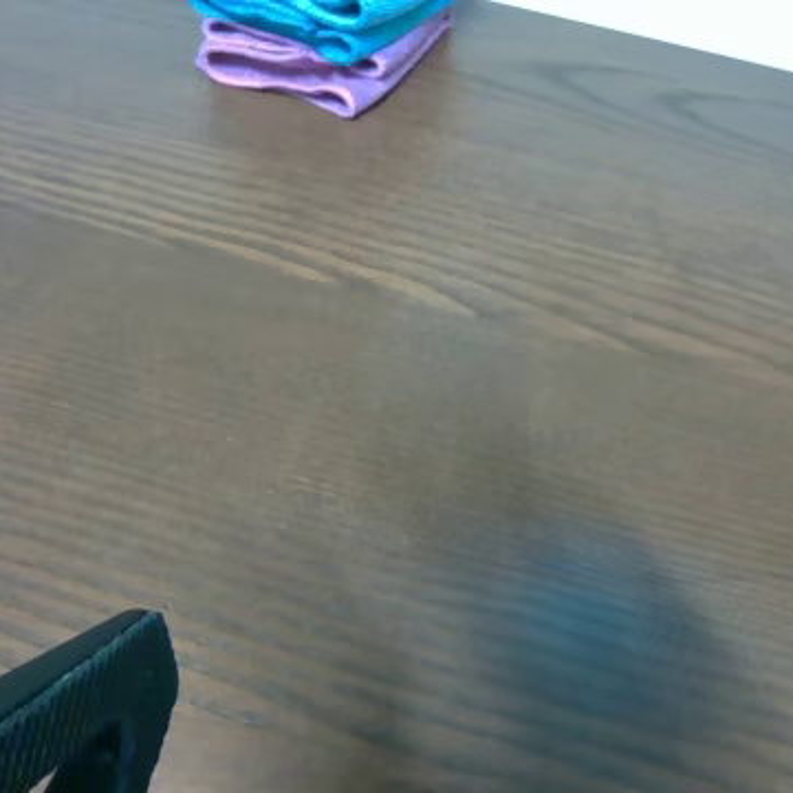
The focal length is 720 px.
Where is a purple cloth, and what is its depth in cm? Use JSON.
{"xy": [250, 58], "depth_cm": 40.6}
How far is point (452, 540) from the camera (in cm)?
24.6
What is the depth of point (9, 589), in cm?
21.2
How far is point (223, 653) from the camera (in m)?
0.210
